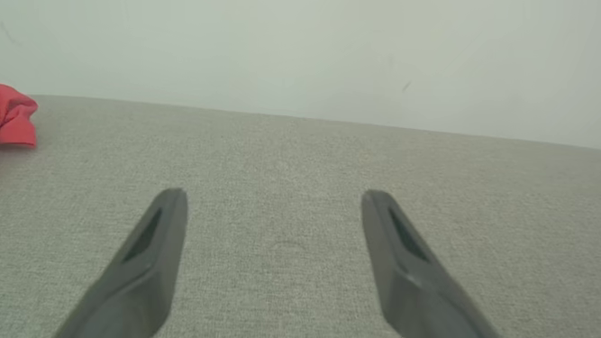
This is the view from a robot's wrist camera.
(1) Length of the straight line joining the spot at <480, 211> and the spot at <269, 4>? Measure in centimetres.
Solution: The distance is about 39.5 cm.
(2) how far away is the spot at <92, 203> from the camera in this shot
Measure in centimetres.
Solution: About 29.4 cm from the camera.
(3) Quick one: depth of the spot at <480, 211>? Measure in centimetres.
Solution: It's about 35.7 cm away.
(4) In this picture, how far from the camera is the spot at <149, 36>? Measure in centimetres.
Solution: The depth is 59.7 cm.
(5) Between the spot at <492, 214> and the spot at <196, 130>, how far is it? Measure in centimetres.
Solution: Roughly 26.3 cm in a straight line.
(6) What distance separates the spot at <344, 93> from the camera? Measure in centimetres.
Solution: Depth: 67.6 cm.
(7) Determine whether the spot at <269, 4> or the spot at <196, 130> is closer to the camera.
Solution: Pretty sure it's the spot at <196, 130>.
